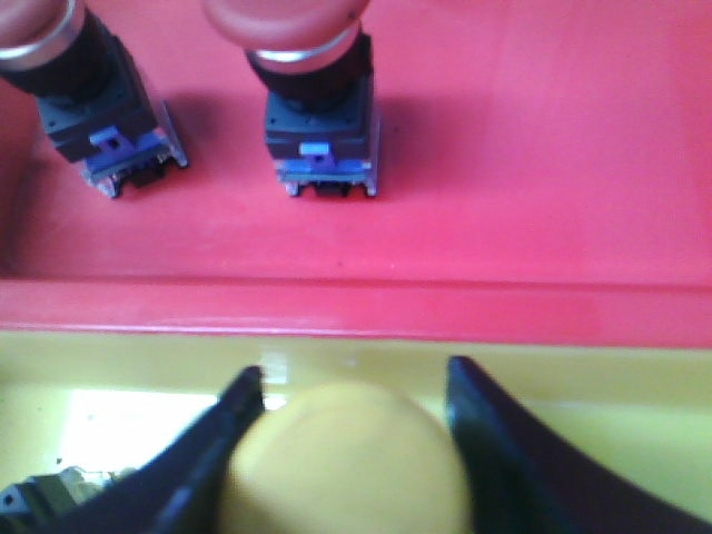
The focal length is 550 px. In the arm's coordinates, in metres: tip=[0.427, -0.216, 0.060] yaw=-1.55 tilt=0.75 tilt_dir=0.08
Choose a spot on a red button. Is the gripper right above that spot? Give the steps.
Red button: at (260, 25)
Going straight down, the gripper lands at: (366, 404)
Error right in the picture ≈ -0.018 m
Error up in the picture ≈ 0.072 m
Picture right, in the arm's axes = (cos(yaw), sin(yaw)) = (cos(-1.55), sin(-1.55)) = (0.021, -1.000)
Picture up, in the arm's axes = (-sin(yaw), cos(yaw)) = (1.000, 0.021)
Move = error right × picture right + error up × picture up = -0.018 × (0.021, -1.000) + 0.072 × (1.000, 0.021) = (0.072, 0.020) m
New position = tip + move = (0.427, -0.216) + (0.072, 0.020) = (0.499, -0.196) m
Length of the move = √(0.072² + 0.020²) = 0.075 m
Lined up (within 0.02 m)? 0.075 ≥ 0.02, so no
